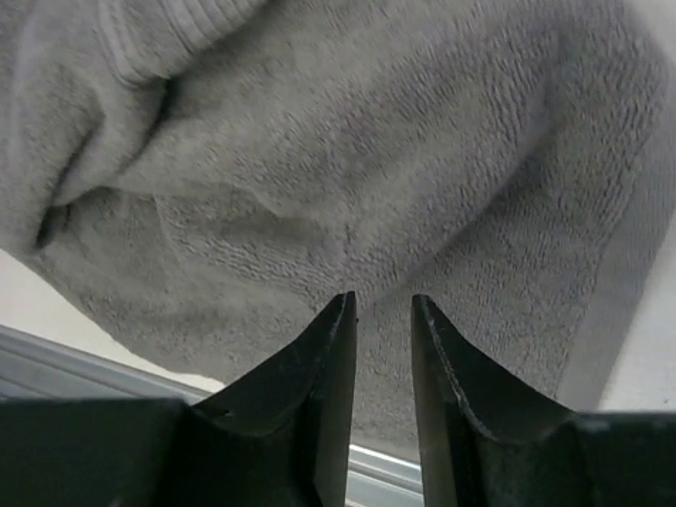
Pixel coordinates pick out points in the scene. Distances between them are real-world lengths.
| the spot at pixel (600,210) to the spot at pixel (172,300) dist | 0.198 m |
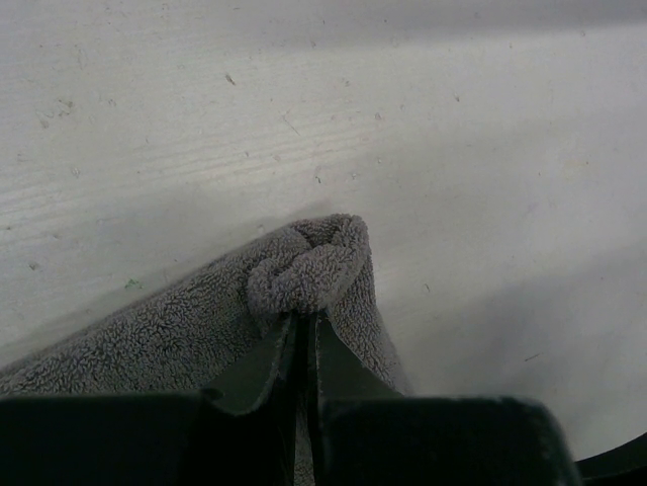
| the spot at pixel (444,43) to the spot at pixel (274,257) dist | 0.130 m |
